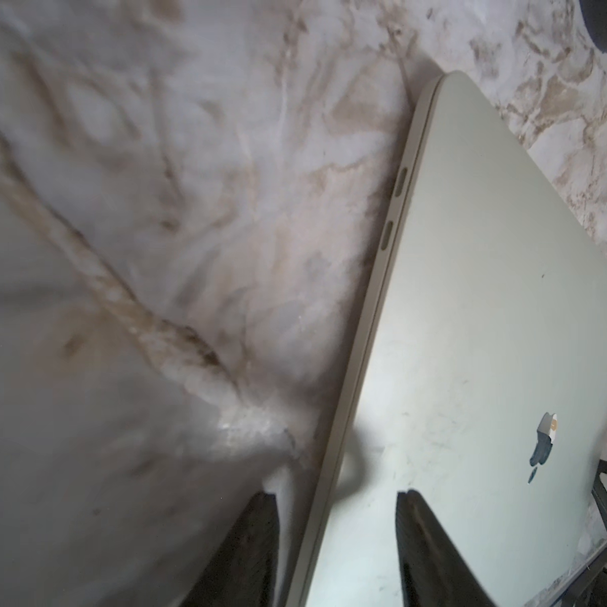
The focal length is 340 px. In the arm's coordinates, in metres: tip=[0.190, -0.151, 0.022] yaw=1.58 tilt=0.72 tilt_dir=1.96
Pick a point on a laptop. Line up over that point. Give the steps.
Laptop: pixel (497, 323)
Spot straight below the gripper: (330, 500)
Gap right in the image ≈ 0.082 m
Gap up in the image ≈ 0.037 m
Image right, in the arm's axes = (cos(yaw), sin(yaw)) = (cos(1.58), sin(1.58)) = (-0.009, 1.000)
Image up, in the arm's axes = (-sin(yaw), cos(yaw)) = (-1.000, -0.009)
Move = gap right × image right + gap up × image up = 0.082 × (-0.009, 1.000) + 0.037 × (-1.000, -0.009) = (-0.038, 0.082) m
New position = tip + move = (0.190, -0.151) + (-0.038, 0.082) = (0.152, -0.069) m
Distance to move = √((-0.038)² + 0.082²) = 0.090 m
Lined up before the move (within 0.02 m)? 0.090 ≥ 0.02, so no
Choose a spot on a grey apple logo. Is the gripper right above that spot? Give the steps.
Grey apple logo: pixel (548, 424)
Spot straight below the gripper: (330, 500)
Gap right in the image ≈ 0.152 m
Gap up in the image ≈ -0.028 m (measured parallel to the ground, though from here the point appears above the landing spot)
Image right, in the arm's axes = (cos(yaw), sin(yaw)) = (cos(1.58), sin(1.58)) = (-0.009, 1.000)
Image up, in the arm's axes = (-sin(yaw), cos(yaw)) = (-1.000, -0.009)
Move = gap right × image right + gap up × image up = 0.152 × (-0.009, 1.000) + (-0.028) × (-1.000, -0.009) = (0.027, 0.152) m
New position = tip + move = (0.190, -0.151) + (0.027, 0.152) = (0.217, 0.001) m
Distance to move = √(0.027² + 0.152²) = 0.154 m
Lined up (within 0.02 m)? 0.154 ≥ 0.02, so no
